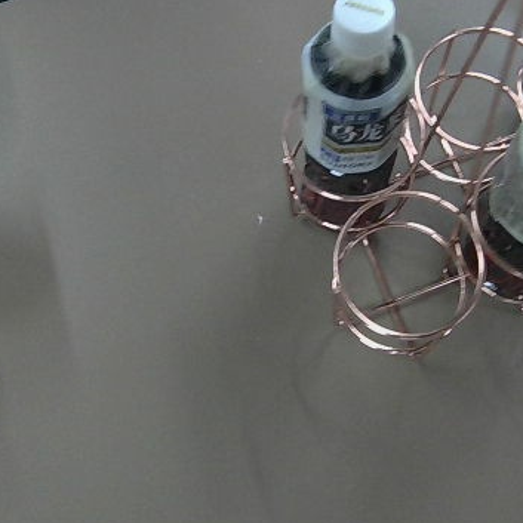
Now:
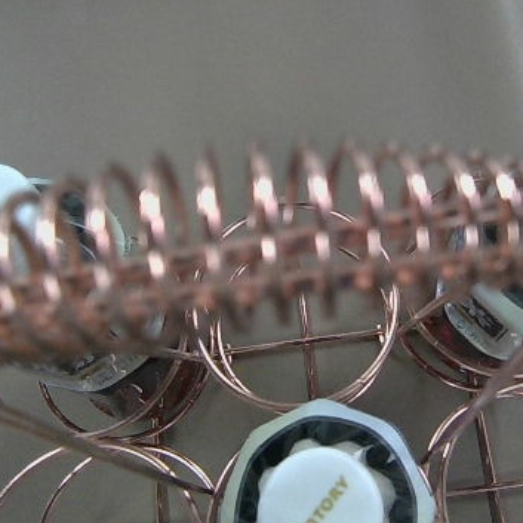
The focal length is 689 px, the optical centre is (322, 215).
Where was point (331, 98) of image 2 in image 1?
out of view
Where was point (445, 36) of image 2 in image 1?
out of view
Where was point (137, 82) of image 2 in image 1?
[268, 11]
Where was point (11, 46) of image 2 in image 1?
[161, 6]
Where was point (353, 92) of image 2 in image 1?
out of view
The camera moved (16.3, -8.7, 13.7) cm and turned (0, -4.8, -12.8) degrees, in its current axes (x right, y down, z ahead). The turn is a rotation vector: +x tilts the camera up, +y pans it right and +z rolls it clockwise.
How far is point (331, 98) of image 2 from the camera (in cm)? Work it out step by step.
In image 1: out of view, so can't triangulate
Depth ≈ 44.3 cm
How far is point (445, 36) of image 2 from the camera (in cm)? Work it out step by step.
In image 1: out of view, so can't triangulate
Depth ≈ 45.6 cm
